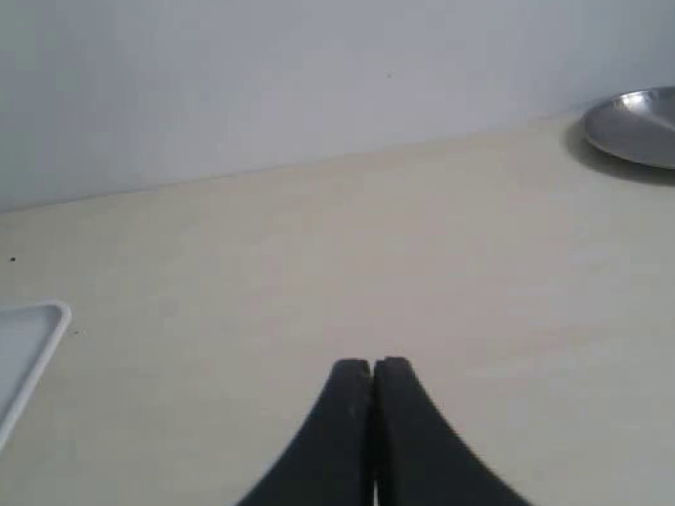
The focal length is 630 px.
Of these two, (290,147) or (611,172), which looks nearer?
(611,172)

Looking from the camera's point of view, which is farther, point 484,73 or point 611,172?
point 484,73

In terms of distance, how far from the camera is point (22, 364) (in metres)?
0.448

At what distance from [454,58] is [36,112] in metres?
0.415

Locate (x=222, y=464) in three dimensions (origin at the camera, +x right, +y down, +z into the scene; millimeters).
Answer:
(-62, 114, 350)

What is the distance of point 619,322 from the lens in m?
0.399

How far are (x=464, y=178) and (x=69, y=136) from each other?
1.296 ft

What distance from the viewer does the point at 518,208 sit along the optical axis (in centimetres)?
53.5

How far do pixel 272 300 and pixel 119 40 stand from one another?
30.6cm

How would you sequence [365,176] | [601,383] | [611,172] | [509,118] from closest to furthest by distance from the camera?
1. [601,383]
2. [611,172]
3. [365,176]
4. [509,118]

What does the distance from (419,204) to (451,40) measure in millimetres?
180

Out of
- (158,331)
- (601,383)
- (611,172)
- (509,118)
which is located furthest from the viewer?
(509,118)

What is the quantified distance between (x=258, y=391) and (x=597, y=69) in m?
0.494

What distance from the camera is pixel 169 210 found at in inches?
24.52

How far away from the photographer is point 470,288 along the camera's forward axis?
1.474 feet

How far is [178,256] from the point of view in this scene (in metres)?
0.544

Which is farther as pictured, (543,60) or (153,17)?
(543,60)

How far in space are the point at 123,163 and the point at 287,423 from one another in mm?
404

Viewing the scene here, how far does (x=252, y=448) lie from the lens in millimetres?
355

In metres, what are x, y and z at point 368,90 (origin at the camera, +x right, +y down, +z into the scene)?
(0.031, -0.167, 0.640)

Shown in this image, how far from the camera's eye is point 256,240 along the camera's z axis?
55.0cm

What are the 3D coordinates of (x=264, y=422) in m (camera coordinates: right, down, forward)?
(-0.042, 0.097, 0.371)

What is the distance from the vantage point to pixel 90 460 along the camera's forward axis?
0.366m
